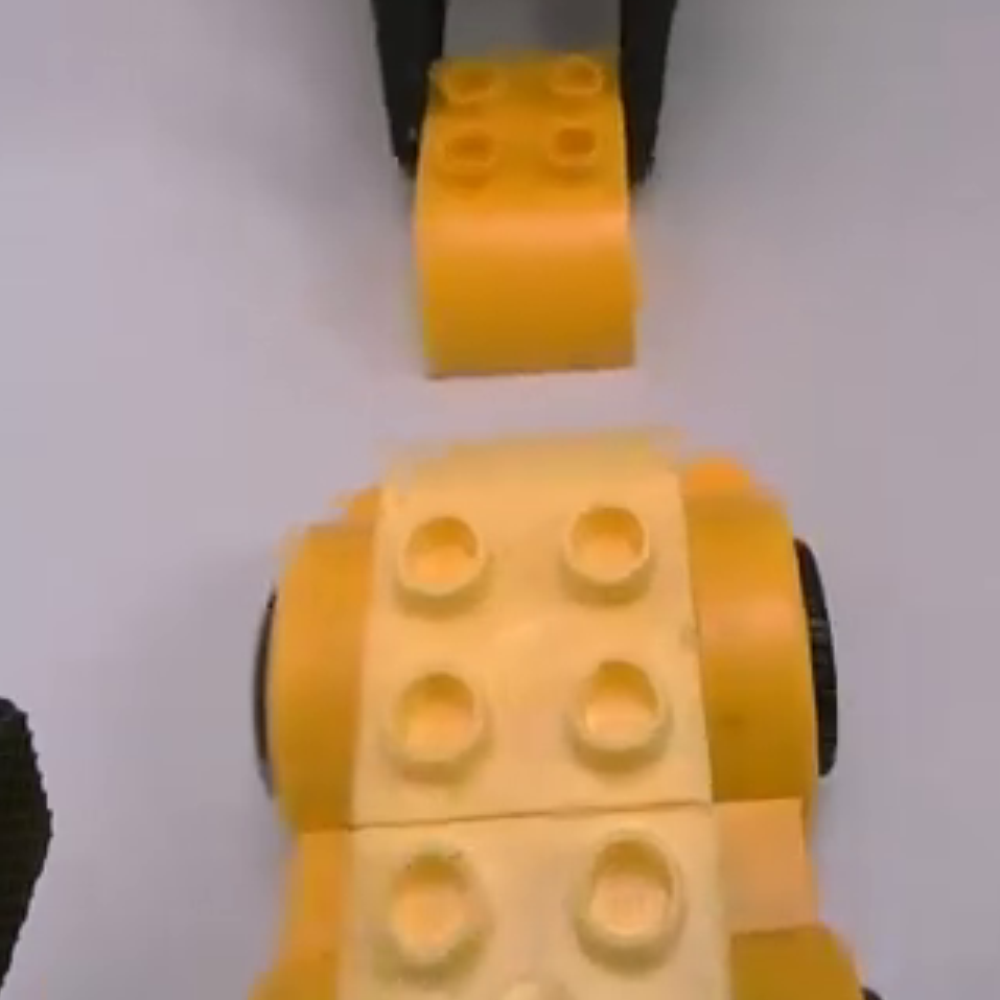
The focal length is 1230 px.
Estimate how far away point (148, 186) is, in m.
0.216
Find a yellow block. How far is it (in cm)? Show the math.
Pixel: (525, 230)
Endpoints: (416, 222), (629, 206)
Span in the image = √((629 − 416)² + (222 − 206)²) = 214 px
True span ≈ 3.1 cm
Distance from the camera = focal length × true span ÷ span in the image = 1230 × 3.1 ÷ 214 = 17.8 cm
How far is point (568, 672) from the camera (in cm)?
11.5
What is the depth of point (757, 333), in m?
0.190
